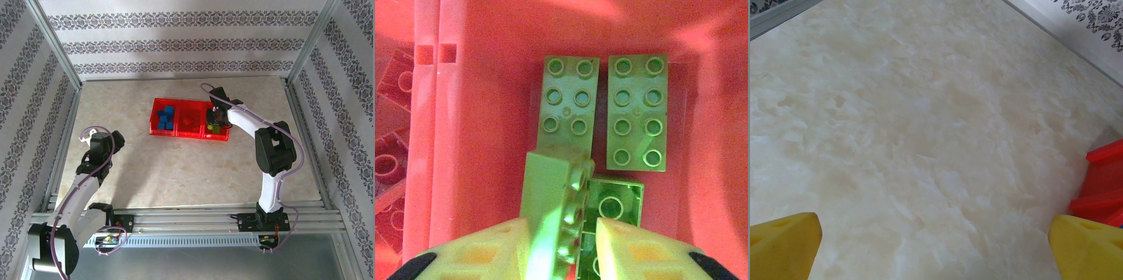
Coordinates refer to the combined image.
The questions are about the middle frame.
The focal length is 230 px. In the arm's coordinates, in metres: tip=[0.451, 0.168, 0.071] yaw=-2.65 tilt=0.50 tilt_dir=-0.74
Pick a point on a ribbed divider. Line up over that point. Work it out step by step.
Ribbed divider: pixel (430, 116)
Spot straight below the gripper: (562, 229)
Offset right in the picture ~ -0.044 m
Offset up in the picture ~ 0.045 m
Picture right, in the arm's axes = (cos(yaw), sin(yaw)) = (cos(-2.65), sin(-2.65)) = (-0.882, -0.472)
Picture up, in the arm's axes = (-sin(yaw), cos(yaw)) = (0.472, -0.882)
Move = offset right * picture right + offset up * picture up = -0.044 * (-0.882, -0.472) + 0.045 * (0.472, -0.882) = (0.060, -0.019) m
New position = tip + move = (0.451, 0.168) + (0.060, -0.019) = (0.511, 0.149) m
Length of the move = sqrt(0.060**2 + (-0.019)**2) = 0.063 m
Lined up before the move (within 0.02 m)? 0.063 >= 0.02, so no
